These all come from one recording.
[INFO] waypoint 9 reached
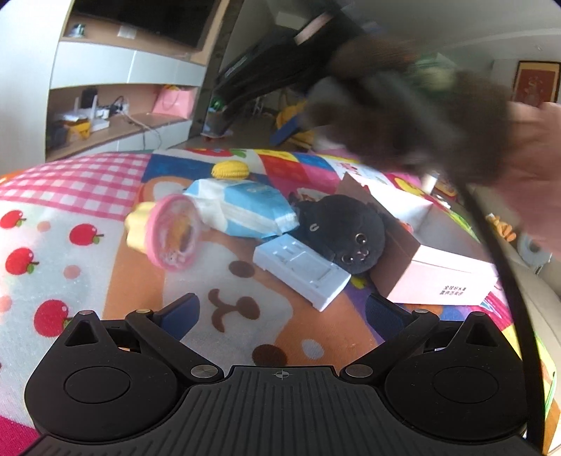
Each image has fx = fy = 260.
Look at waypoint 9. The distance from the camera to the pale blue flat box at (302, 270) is 0.216 metres.
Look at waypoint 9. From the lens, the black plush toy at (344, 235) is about 0.227 metres away.
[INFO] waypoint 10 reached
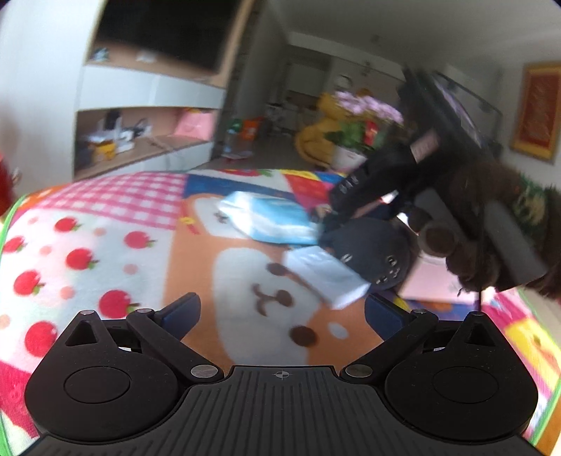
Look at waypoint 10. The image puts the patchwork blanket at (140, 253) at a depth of 0.221 metres.
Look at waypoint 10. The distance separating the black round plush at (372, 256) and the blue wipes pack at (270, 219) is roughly 0.112 metres.
